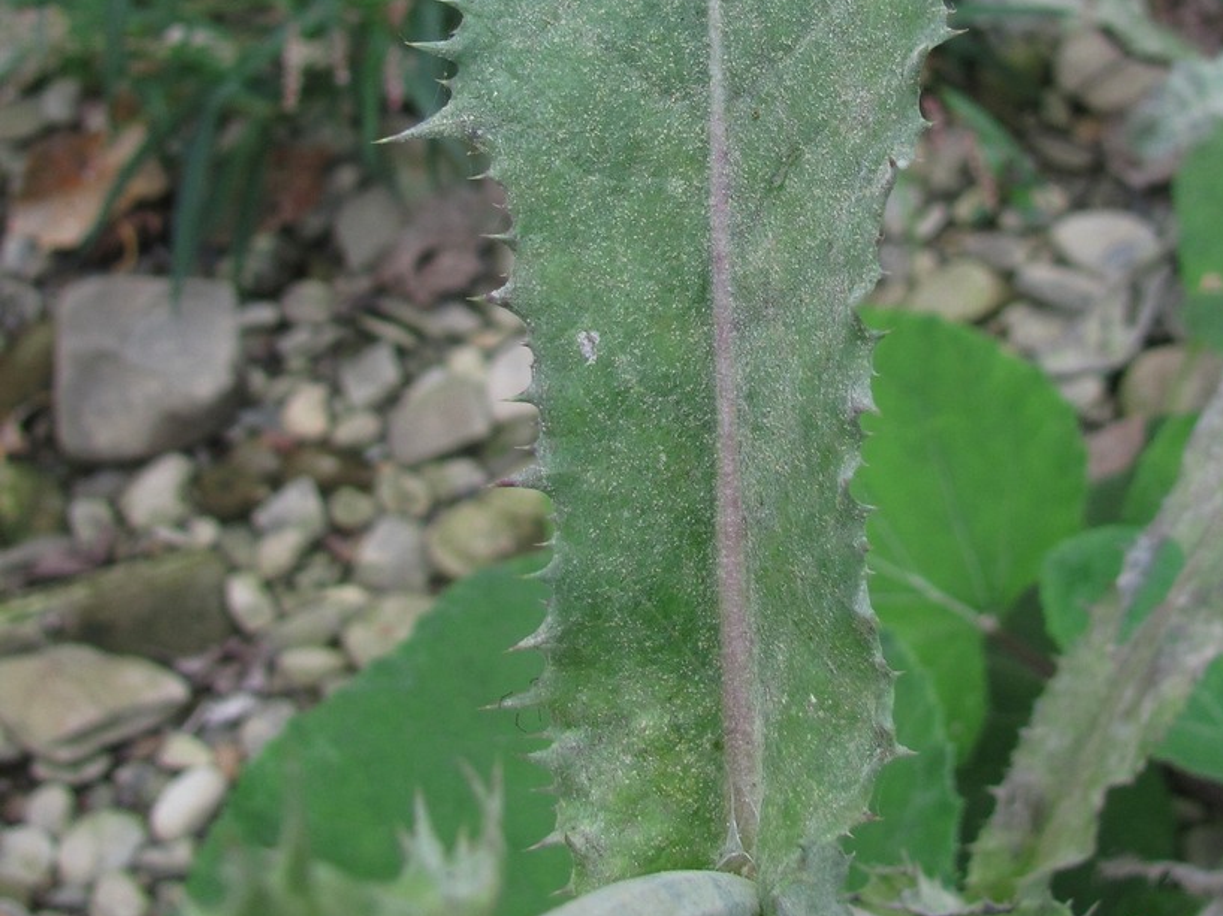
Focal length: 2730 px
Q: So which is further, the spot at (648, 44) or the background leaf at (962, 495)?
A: The background leaf at (962, 495) sits farther back.
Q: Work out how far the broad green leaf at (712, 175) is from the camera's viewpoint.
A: It's about 0.336 m away.
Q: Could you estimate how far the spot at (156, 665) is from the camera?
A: Somewhere near 0.483 m.
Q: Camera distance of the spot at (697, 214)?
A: Around 0.336 m.
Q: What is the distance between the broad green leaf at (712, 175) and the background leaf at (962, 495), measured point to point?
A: Approximately 0.144 m.
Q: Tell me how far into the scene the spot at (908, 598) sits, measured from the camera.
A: Maybe 0.456 m.
